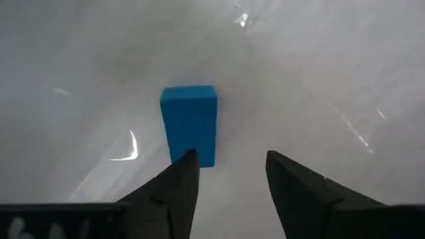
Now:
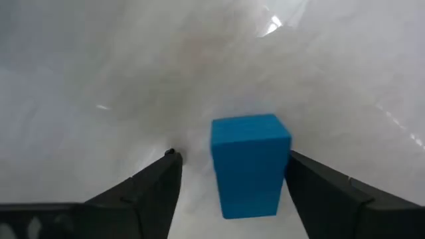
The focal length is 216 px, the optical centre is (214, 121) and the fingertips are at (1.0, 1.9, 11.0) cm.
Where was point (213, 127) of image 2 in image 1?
[163, 91]
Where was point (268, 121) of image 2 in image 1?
[206, 89]
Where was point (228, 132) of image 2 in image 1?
[174, 93]
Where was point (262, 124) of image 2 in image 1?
[200, 90]
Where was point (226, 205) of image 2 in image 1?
[173, 148]
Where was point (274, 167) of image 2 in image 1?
[208, 119]
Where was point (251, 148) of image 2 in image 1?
[192, 106]
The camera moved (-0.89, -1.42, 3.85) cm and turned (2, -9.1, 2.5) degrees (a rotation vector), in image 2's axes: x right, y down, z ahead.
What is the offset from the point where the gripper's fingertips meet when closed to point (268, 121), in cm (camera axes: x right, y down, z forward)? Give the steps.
Match in image 1: (206, 89)
Lens distortion: small
With the camera's turn undone = (206, 89) rotated by (-2, 9.1, -2.5) degrees = (239, 96)
Parallax in x = 239 − 268 = -29 px
Pixels from centre = 239 − 214 = 25 px
Depth = (focal length × move right − pixels from centre × move ahead) / parallax = (216 × (-0.89) − 25 × 3.85) / (-29) = (-192.24 − 96.25) / (-29) = -288.49 / (-29) = 9.9 cm
Right of the camera = (x − centre x) × depth / focal length = (268 − 214) × 9.9 / 216 = 2.5 cm
Down from the camera = (y − centre y) × depth / focal length = (121 − 121) × 9.9 / 216 = 0.0 cm
From the fingertips = (right, down, depth) − fingertips = (2.5, 0.0, 9.9) − (1.0, 1.9, 11.0) = (1.5, -1.9, -1.1) cm
Is that point where the fingertips would close? no
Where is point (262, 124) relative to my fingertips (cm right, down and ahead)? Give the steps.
Match in image 1: (200, 90)
Lens distortion: small
With the camera's turn undone = (200, 90) rotated by (-2, 9.1, -2.5) degrees = (233, 98)
Parallax in x = 233 − 262 = -29 px
Pixels from centre = 233 − 214 = 19 px
Depth = (focal length × move right − pixels from centre × move ahead) / parallax = (216 × (-0.89) − 19 × 3.85) / (-29) = (-192.24 − 73.15) / (-29) = -265.39 / (-29) = 9.2 cm
Right of the camera = (x − centre x) × depth / focal length = (262 − 214) × 9.2 / 216 = 2.0 cm
Down from the camera = (y − centre y) × depth / focal length = (124 − 121) × 9.2 / 216 = 0.1 cm
From the fingertips = (right, down, depth) − fingertips = (2.0, 0.1, 9.2) − (1.0, 1.9, 11.0) = (1.0, -1.8, -1.8) cm
Is that point where the fingertips would close? no
